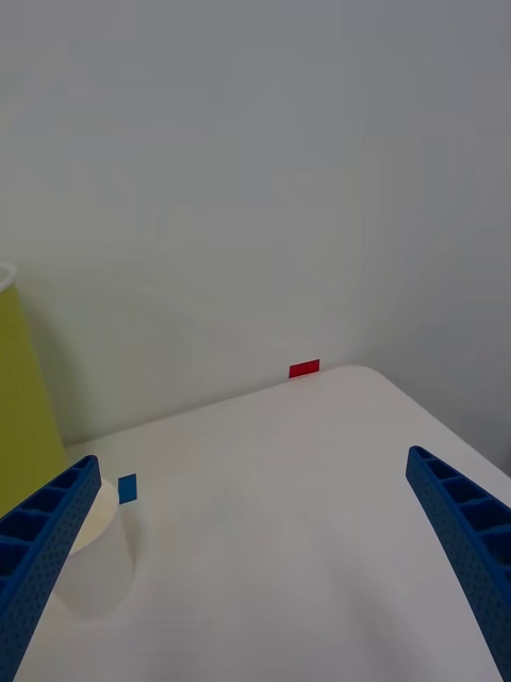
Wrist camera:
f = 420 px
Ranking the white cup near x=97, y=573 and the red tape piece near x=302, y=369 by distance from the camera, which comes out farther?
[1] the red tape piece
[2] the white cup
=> [1] the red tape piece
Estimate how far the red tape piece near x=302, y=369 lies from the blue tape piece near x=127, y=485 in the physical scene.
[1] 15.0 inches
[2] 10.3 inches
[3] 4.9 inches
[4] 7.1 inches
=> [2] 10.3 inches
